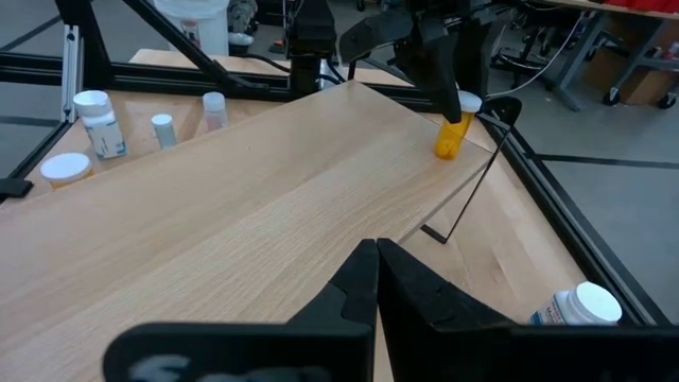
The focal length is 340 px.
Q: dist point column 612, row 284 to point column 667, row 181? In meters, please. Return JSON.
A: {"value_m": 2.530}
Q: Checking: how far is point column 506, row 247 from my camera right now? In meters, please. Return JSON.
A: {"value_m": 0.455}
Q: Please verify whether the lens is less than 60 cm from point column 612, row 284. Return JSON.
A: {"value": true}
